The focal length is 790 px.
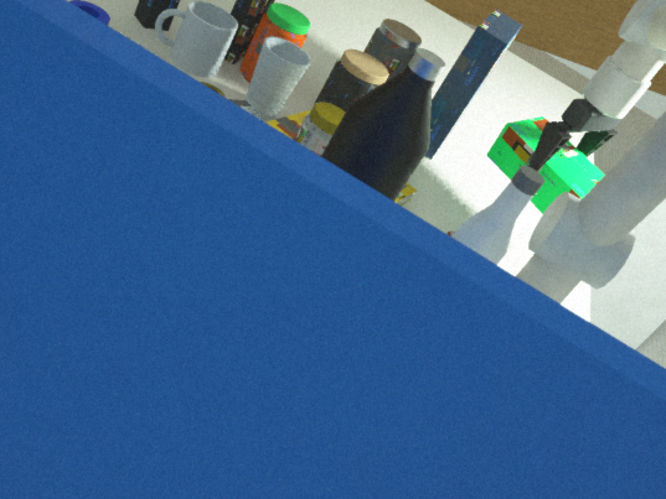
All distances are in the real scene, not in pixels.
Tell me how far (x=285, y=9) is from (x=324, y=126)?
0.323m

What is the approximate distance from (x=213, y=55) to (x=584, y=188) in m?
0.575

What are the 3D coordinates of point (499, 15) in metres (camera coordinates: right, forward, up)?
(0.276, 1.329, 0.390)

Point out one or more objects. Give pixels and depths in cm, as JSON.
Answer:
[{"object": "box", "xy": [469, 76], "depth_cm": 125.6}, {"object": "mug", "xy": [199, 37], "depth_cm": 114.3}, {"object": "cup", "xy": [275, 76], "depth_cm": 112.4}]

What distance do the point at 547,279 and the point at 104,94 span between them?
710 mm

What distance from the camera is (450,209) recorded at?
1.234 meters

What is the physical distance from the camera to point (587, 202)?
2.820 ft

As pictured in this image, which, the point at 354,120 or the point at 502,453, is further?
the point at 354,120

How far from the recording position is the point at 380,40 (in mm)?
1317

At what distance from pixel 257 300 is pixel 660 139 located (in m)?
0.596

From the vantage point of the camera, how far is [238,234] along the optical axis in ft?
0.961

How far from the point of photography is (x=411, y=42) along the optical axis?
1.310 m

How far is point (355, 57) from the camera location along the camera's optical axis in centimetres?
123.0

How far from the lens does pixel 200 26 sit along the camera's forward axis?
1.134 metres

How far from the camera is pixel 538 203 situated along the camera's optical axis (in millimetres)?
1200

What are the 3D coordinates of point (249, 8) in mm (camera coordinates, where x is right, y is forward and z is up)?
(-128, 1213, 372)
